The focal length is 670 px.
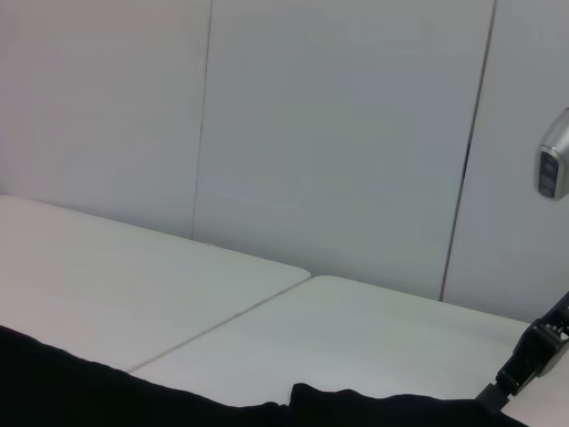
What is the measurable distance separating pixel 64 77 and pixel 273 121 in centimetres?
36.0

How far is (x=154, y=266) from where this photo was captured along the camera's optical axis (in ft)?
2.844

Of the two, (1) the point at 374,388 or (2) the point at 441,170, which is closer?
(1) the point at 374,388

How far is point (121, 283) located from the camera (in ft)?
2.563

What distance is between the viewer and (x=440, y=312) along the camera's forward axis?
824 millimetres

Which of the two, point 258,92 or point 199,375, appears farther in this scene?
point 258,92

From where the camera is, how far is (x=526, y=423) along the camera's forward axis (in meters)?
0.562

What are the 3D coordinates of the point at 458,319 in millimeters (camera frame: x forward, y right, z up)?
(807, 207, -126)

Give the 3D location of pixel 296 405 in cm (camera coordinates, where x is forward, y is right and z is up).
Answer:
(50.7, 0.9, -14.5)

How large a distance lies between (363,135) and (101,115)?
421mm

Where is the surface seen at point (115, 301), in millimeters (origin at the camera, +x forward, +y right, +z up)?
(721, -182, -95)

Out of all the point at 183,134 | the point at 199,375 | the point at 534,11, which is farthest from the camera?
the point at 183,134

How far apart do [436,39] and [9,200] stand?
72.1 centimetres

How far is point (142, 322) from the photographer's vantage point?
671 millimetres

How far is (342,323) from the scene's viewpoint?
742mm

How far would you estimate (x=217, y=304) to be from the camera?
75.1cm

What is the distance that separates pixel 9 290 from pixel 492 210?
1.885 feet

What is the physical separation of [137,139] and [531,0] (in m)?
0.578

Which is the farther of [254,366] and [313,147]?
[313,147]

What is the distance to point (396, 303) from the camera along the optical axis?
0.837 meters

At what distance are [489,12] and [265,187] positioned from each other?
0.369m

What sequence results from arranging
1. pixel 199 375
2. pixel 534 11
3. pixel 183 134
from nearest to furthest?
1. pixel 199 375
2. pixel 534 11
3. pixel 183 134

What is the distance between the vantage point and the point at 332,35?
35.27 inches
